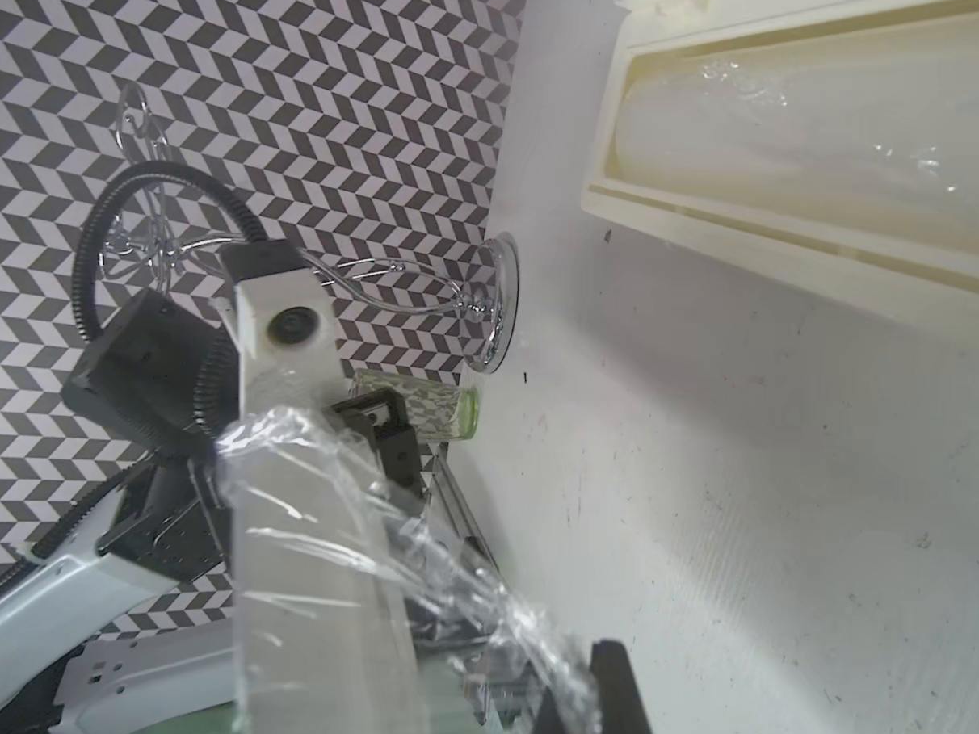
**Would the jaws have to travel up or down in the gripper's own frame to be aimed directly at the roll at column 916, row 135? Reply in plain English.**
In the end effector's frame, pointing straight at the roll at column 916, row 135 requires the gripper to move up.

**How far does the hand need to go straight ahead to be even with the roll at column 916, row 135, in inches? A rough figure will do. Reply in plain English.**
The approach-axis offset between the TCP and the roll at column 916, row 135 is 4 in.

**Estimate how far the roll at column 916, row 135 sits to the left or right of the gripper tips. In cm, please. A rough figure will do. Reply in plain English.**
The TCP must translate sideways to align with the roll at column 916, row 135, by 10 cm to the right.

